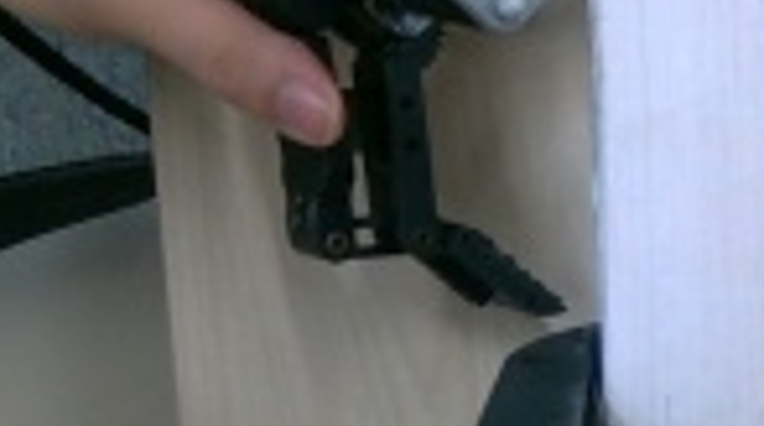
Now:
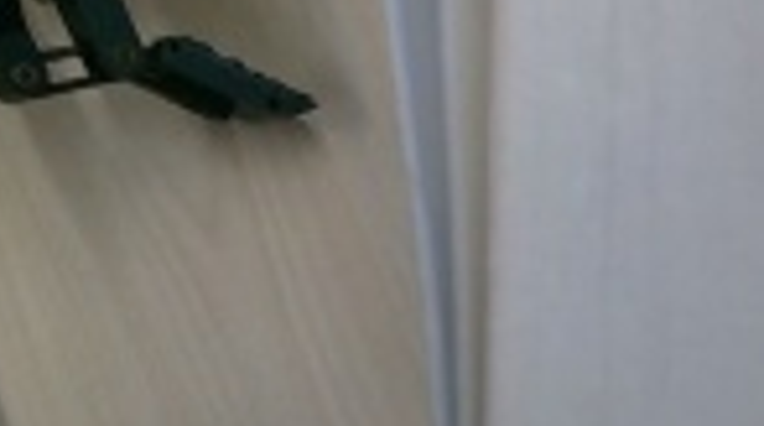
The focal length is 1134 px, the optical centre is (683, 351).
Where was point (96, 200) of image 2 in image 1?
[326, 338]
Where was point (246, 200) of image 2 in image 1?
[468, 374]
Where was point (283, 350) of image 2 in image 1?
out of view
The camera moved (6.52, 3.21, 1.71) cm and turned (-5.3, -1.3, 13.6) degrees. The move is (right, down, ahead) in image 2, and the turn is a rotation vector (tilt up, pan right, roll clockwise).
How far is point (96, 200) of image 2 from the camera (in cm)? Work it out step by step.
Same point in image 1: (326, 338)
Lens distortion: small
Corrected for the turn = (326, 338) rotated by (5.3, 1.3, -13.6) degrees = (348, 315)
Shift in x = 348 − 96 = 252 px
Pixels from centre = 348 − 683 = -335 px
Depth = (focal length × move right − pixels from centre × move ahead) ÷ shift = (1134 × 6.52 − (-335) × 1.71) ÷ 252 = (7393.68 − (-572.85)) ÷ 252 = 7966.53 ÷ 252 = 31.6 cm
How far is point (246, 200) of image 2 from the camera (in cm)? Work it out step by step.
Same point in image 1: (468, 374)
Lens distortion: small
Corrected for the turn = (468, 374) rotated by (5.3, 1.3, -13.6) degrees = (493, 317)
Shift in x = 493 − 246 = 247 px
Pixels from centre = 493 − 683 = -190 px
Depth = (focal length × move right − pixels from centre × move ahead) ÷ shift = (1134 × 6.52 − (-190) × 1.71) ÷ 247 = (7393.68 − (-324.9)) ÷ 247 = 7718.58 ÷ 247 = 31.2 cm
